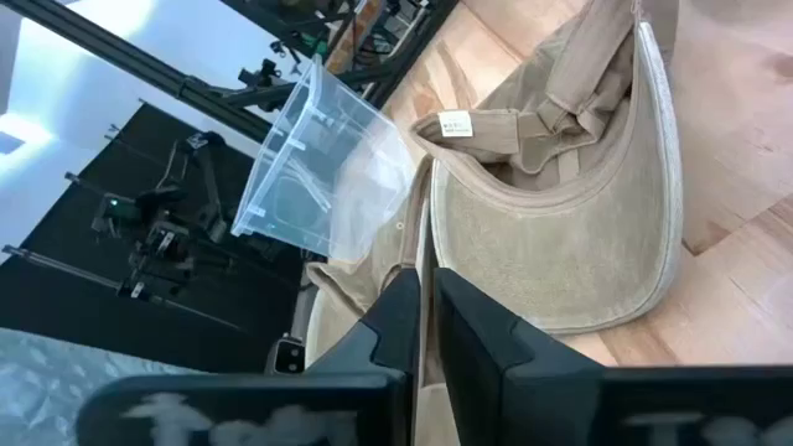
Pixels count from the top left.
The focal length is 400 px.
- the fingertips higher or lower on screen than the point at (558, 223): lower
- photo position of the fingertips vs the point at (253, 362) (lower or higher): higher
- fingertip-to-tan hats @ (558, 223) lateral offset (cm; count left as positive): -9.2
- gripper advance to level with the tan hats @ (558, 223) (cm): 14.0
